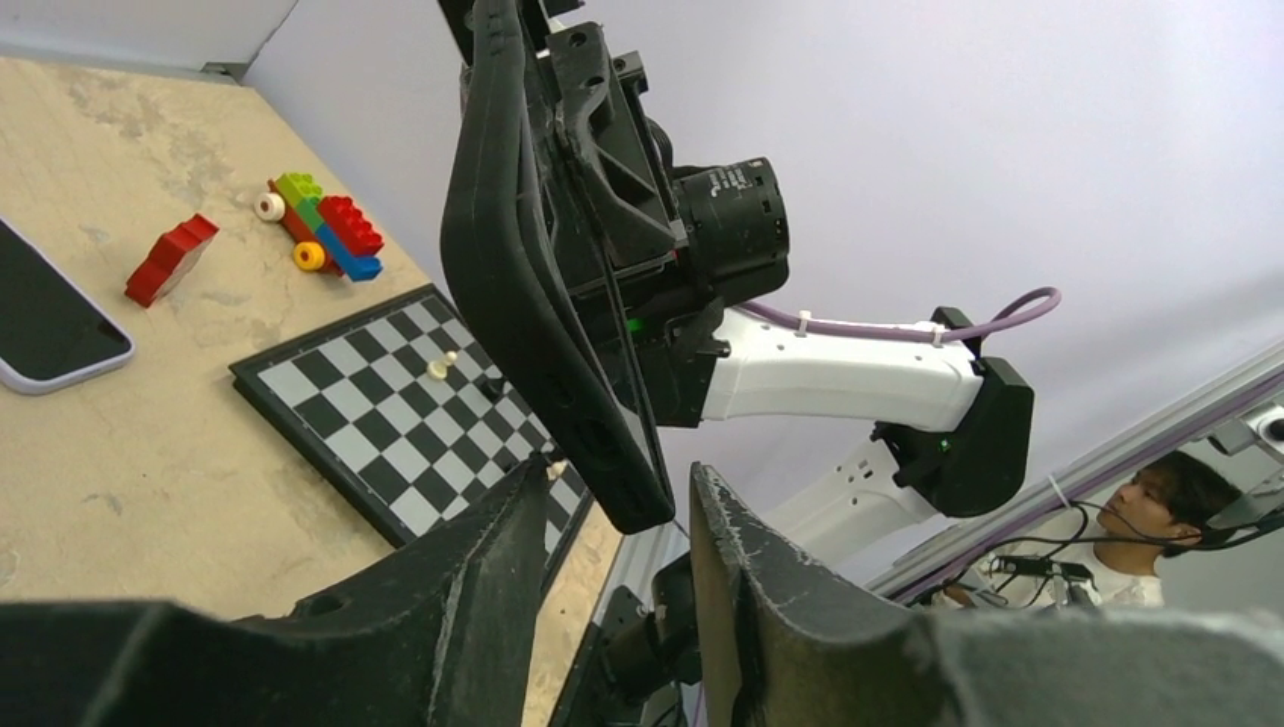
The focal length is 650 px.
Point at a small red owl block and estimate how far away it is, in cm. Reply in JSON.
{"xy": [180, 246], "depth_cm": 45.7}
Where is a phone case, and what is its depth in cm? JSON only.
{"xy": [24, 385], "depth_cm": 38.0}
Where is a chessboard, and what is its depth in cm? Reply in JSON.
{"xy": [412, 439], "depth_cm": 58.3}
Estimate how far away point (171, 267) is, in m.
0.46
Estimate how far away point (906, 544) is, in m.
0.85
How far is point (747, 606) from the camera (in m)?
0.07
